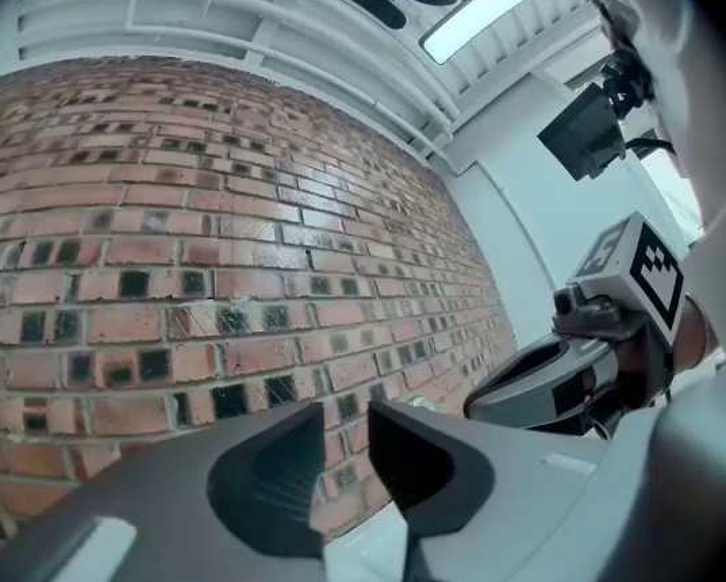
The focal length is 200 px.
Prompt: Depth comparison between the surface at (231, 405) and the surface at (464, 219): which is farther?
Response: the surface at (464, 219)

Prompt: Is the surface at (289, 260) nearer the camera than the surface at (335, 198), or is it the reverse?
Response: the surface at (289, 260)

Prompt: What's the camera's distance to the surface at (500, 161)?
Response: 53 in

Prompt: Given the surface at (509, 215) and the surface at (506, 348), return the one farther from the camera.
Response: the surface at (509, 215)

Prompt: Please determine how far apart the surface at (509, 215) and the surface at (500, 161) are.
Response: 18 in

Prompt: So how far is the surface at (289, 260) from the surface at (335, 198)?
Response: 11 in

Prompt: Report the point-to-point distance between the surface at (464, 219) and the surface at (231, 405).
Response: 72 in

